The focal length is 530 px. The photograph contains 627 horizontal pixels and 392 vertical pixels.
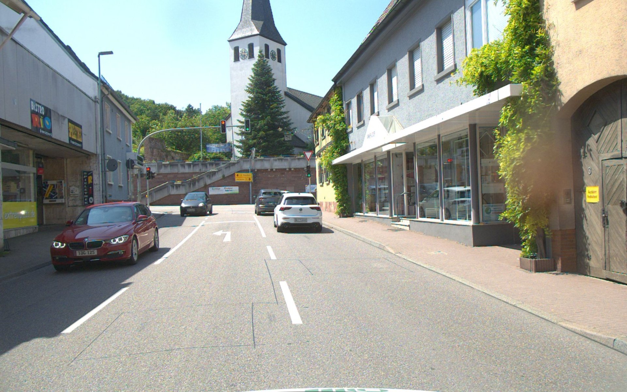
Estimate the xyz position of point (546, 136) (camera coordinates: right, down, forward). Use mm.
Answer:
(4054, -955, 9361)

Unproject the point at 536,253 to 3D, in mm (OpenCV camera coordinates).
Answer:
(4060, 1074, 9834)

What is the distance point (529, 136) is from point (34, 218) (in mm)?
19066

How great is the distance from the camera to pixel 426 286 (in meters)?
8.62

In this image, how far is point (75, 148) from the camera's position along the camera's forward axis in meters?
22.6

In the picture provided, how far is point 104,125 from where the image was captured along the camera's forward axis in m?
27.3

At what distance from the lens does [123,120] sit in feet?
111

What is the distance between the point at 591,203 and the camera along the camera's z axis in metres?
8.95

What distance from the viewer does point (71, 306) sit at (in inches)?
313

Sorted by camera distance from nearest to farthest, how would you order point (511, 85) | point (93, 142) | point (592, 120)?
point (592, 120) < point (511, 85) < point (93, 142)

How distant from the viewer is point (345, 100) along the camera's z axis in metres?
26.6

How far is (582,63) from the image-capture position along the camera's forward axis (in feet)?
27.9

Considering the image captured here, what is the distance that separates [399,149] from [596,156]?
11477 mm

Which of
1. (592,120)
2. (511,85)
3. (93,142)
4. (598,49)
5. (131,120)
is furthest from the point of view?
(131,120)

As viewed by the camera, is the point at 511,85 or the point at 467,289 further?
the point at 511,85

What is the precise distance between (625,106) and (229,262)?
8.05 metres

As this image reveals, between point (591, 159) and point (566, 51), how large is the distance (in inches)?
70.3

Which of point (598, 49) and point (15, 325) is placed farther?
point (598, 49)

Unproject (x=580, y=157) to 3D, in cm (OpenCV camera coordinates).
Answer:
(458, -58, 922)

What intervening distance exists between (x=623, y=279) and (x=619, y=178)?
1478 millimetres

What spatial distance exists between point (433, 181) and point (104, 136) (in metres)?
18.0

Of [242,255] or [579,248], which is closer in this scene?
[579,248]

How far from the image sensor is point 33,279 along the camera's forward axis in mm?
11191
